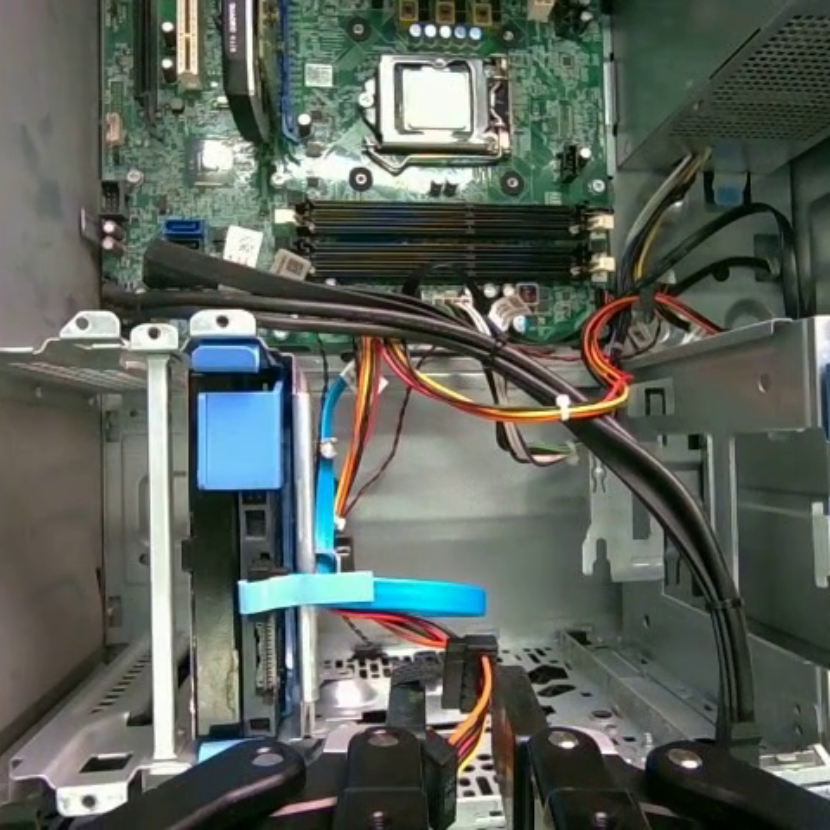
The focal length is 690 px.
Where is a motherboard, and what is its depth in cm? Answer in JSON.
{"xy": [391, 146], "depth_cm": 33.2}
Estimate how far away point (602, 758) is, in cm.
10.4
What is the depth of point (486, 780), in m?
0.193
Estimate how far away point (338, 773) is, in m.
0.105
